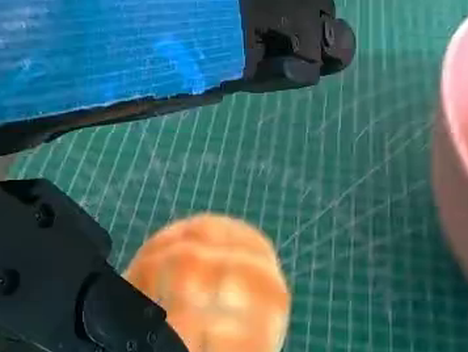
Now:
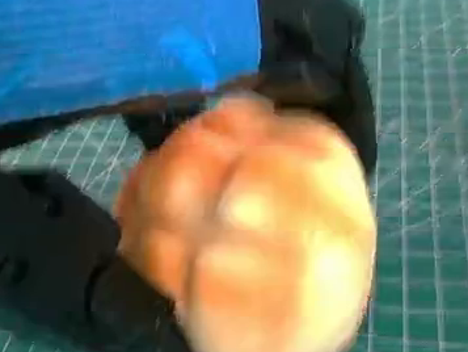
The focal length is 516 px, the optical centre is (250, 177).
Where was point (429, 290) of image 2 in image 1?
[324, 307]
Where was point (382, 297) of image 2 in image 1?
[295, 310]
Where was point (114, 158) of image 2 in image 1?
[104, 183]
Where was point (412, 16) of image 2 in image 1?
[333, 94]
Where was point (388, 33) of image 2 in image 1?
[315, 106]
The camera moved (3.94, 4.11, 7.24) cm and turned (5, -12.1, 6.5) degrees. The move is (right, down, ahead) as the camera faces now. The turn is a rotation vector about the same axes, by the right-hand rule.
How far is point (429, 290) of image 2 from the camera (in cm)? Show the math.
Match in image 1: (324, 307)
Lens distortion: small
With the camera's turn undone = (324, 307) rotated by (-5, 12.1, -6.5) degrees = (463, 349)
Shift in y = 349 − 290 = 59 px
Pixels from centre = 349 − 177 = 172 px
Depth = (focal length × move down − pixels from centre × move ahead) ÷ shift = (516 × 4.11 − 172 × 7.24) ÷ 59 = (2120.76 − 1245.28) ÷ 59 = 875.48 ÷ 59 = 14.8 cm
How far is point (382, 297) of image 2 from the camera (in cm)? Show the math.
Match in image 1: (295, 310)
Lens distortion: small
With the camera's turn undone = (295, 310) rotated by (-5, 12.1, -6.5) degrees = (430, 354)
Shift in y = 354 − 297 = 57 px
Pixels from centre = 354 − 177 = 177 px
Depth = (focal length × move down − pixels from centre × move ahead) ÷ shift = (516 × 4.11 − 177 × 7.24) ÷ 57 = (2120.76 − 1281.48) ÷ 57 = 839.28 ÷ 57 = 14.7 cm
